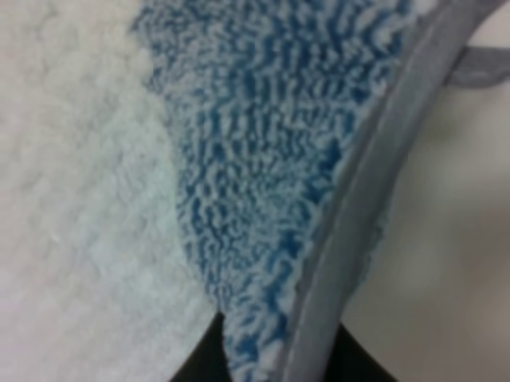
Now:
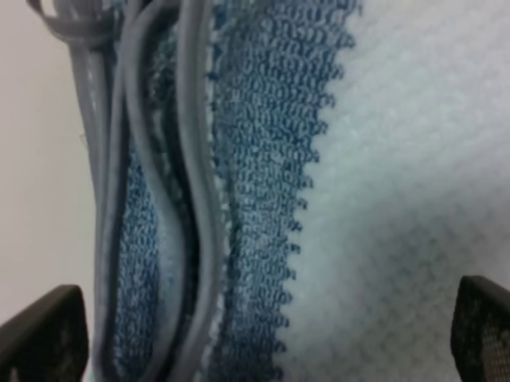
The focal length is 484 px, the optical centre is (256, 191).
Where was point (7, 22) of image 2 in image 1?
out of view
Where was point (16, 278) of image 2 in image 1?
out of view
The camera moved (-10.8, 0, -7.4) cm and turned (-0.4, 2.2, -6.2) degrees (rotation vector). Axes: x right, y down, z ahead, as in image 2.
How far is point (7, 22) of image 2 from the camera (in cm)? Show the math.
In image 1: out of view, so can't triangulate
Depth ≈ 15.7 cm
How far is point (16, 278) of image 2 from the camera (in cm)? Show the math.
In image 1: out of view, so can't triangulate
Depth ≈ 19.5 cm
